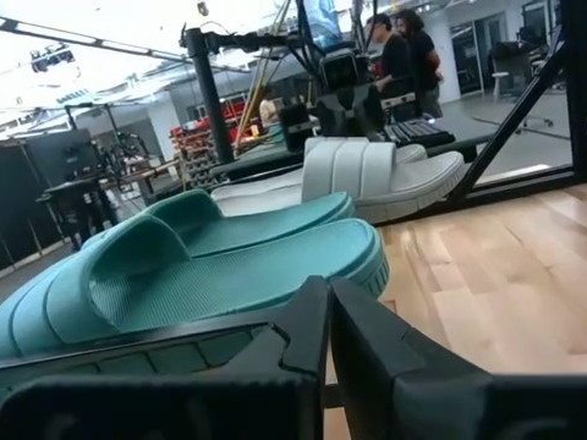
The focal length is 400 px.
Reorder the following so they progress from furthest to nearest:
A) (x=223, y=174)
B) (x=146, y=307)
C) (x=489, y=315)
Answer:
(x=223, y=174), (x=489, y=315), (x=146, y=307)

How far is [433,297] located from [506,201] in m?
0.311

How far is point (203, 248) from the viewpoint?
0.964ft

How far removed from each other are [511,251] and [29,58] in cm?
510.9

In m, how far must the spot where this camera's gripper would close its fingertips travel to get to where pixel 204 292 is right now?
0.129

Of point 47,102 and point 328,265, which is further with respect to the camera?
point 47,102

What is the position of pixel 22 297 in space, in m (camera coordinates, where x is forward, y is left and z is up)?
(0.205, 0.142, -0.041)

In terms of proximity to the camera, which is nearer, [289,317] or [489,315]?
[289,317]

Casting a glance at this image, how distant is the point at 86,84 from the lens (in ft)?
14.419

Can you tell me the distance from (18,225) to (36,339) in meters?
5.123

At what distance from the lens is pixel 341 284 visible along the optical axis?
0.099 meters

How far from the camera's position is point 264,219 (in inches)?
12.39

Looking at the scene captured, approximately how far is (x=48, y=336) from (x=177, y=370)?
0.215 ft

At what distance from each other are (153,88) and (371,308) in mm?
5087

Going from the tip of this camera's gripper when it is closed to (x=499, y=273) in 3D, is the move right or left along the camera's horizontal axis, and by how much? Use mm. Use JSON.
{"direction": "right", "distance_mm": 228}

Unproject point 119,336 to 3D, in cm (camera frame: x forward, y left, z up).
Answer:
(18.6, 8.3, -5.6)

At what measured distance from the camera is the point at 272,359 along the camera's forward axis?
62 mm

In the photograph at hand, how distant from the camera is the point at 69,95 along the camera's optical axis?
4380mm

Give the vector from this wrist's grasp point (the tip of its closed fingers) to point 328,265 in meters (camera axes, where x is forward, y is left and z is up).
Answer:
(0.092, -0.008, -0.003)

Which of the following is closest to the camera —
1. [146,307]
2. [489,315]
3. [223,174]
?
[146,307]

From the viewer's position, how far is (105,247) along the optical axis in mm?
210

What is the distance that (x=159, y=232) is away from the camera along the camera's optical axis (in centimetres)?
27.2

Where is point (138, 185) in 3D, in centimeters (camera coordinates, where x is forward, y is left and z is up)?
(414.4, 162.4, 36.5)

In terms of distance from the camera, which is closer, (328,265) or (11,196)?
(328,265)

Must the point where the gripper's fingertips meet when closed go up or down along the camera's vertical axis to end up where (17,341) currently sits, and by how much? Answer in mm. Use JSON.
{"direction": "down", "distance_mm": 40}

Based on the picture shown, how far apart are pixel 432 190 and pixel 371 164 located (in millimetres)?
63

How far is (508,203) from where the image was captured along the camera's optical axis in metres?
0.641
